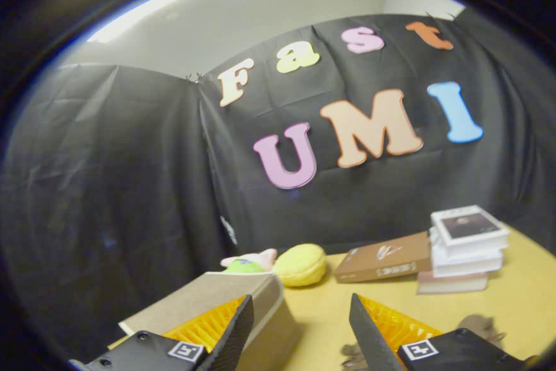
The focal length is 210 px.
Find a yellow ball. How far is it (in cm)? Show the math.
Position in the image: (300, 262)
Edges: (273, 267), (325, 263)
Span in pixels = √((325 - 273)² + (267 - 263)²) = 52 px
Real span ≈ 15.3 cm
Depth = focal length · real span / span in pixels = 210 · 15.3 / 52 = 61.8 cm
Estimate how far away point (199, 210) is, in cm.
93.1
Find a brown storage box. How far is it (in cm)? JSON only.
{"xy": [394, 258], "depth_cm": 49.1}
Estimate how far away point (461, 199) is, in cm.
67.0
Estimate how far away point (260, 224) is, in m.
1.07
